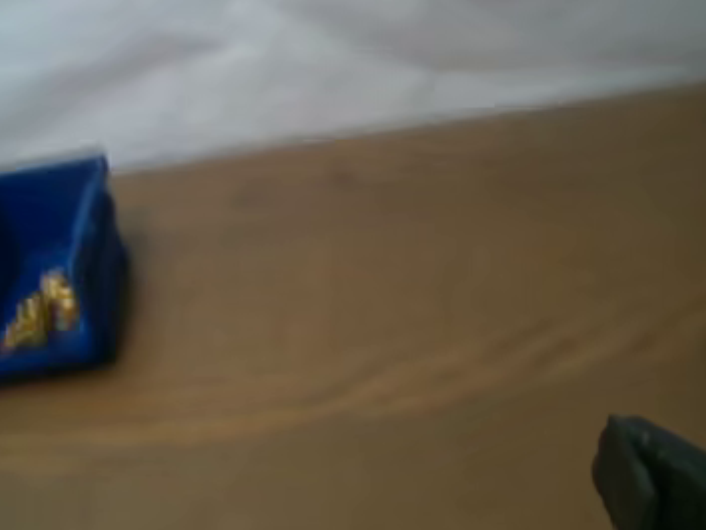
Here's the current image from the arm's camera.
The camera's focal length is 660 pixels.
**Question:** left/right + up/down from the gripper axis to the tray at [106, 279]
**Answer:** Left by 13.5 cm, then down by 17.1 cm.

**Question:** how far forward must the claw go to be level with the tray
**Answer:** Roughly 29.1 cm.

